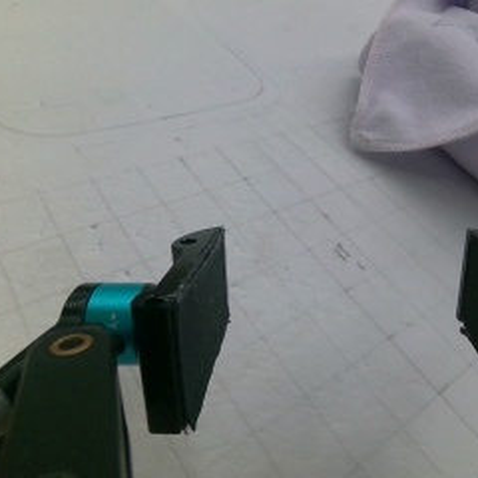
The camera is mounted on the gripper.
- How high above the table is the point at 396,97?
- 0.024 metres
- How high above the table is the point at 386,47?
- 0.038 metres
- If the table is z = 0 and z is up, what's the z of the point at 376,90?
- 0.022 metres
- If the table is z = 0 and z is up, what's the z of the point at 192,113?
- 0.000 metres
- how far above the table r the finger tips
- 0.043 metres
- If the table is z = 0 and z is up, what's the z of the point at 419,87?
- 0.032 metres
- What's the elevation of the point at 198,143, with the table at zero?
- 0.000 metres
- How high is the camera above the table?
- 0.123 metres
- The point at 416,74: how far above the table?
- 0.035 metres
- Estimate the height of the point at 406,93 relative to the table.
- 0.027 metres
